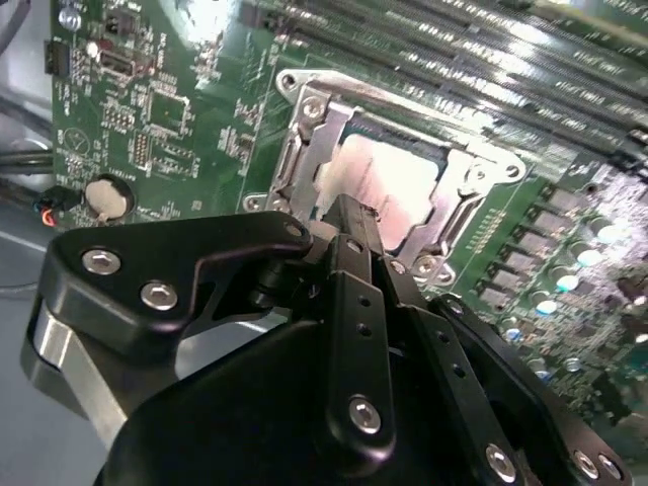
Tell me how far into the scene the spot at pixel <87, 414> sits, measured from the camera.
6.7 centimetres
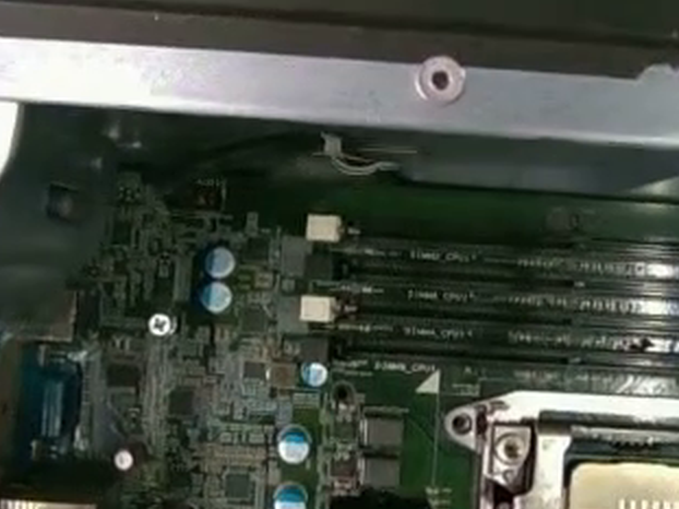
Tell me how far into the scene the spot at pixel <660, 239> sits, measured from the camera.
24.0 centimetres
